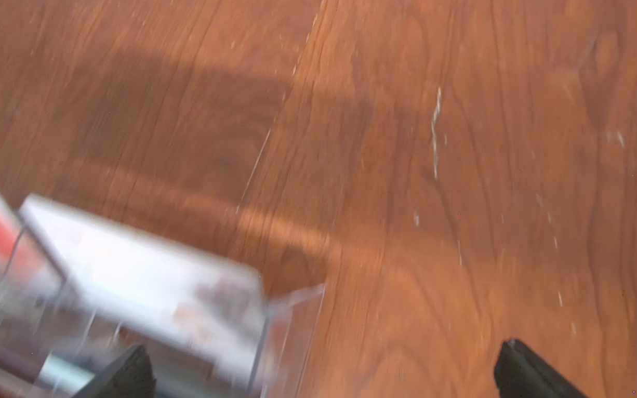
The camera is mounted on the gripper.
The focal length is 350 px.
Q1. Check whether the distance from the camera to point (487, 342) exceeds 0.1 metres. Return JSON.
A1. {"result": true}

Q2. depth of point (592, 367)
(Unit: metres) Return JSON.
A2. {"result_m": 0.177}

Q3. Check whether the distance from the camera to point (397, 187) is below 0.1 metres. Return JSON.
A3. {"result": false}

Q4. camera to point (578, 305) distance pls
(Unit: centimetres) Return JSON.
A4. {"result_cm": 18.1}

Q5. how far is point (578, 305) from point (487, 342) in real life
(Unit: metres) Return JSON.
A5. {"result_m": 0.049}

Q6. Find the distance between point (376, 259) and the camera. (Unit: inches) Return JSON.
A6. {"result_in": 8.0}

